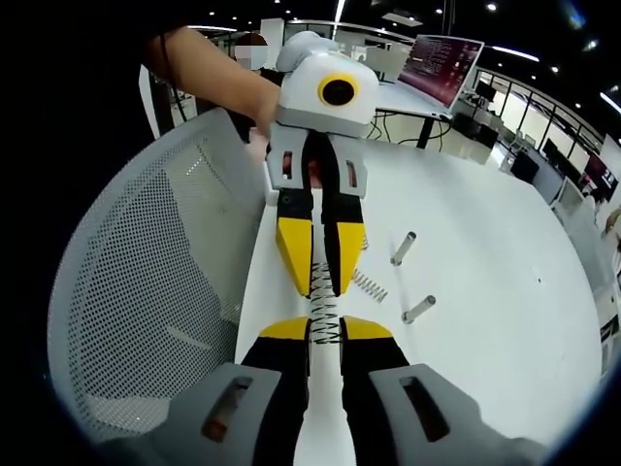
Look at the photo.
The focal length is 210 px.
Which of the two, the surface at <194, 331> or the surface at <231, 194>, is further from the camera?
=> surface at <231, 194>
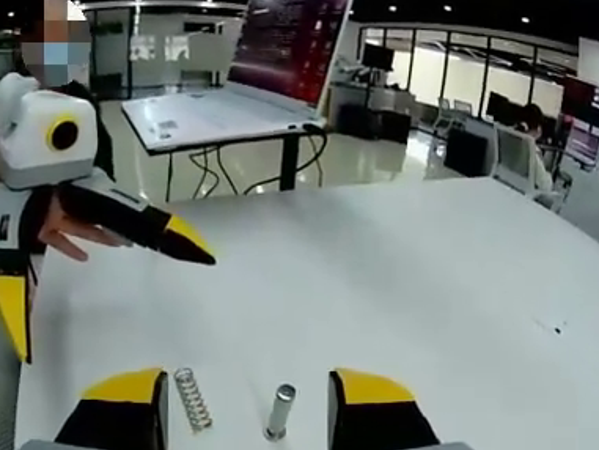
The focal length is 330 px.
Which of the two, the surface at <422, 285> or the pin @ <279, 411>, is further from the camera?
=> surface at <422, 285>
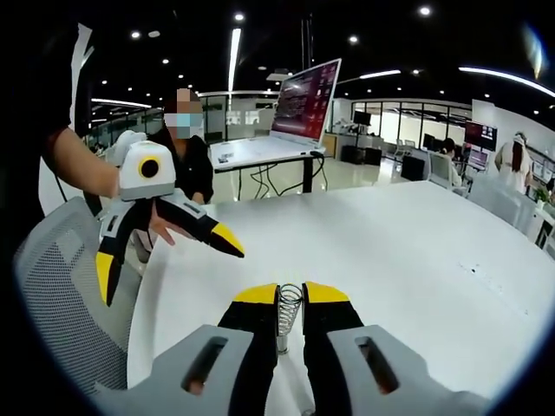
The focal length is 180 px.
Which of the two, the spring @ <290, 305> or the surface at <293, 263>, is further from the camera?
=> surface at <293, 263>
